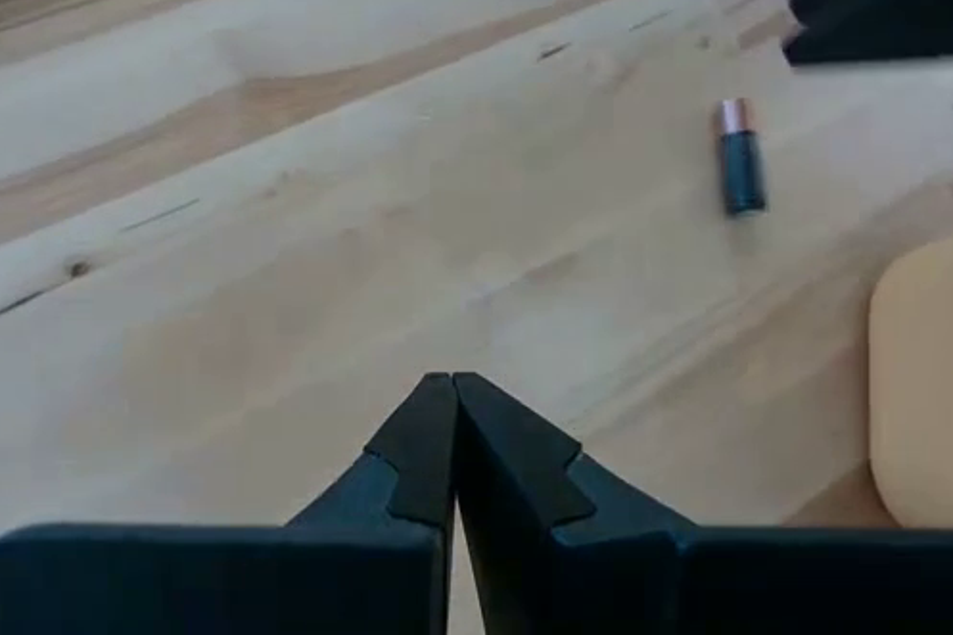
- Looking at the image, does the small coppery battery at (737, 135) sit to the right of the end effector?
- Yes
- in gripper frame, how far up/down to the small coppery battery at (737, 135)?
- Up 3.0 cm
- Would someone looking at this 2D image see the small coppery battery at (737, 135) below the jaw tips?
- No
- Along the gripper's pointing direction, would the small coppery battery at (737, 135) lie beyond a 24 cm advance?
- No
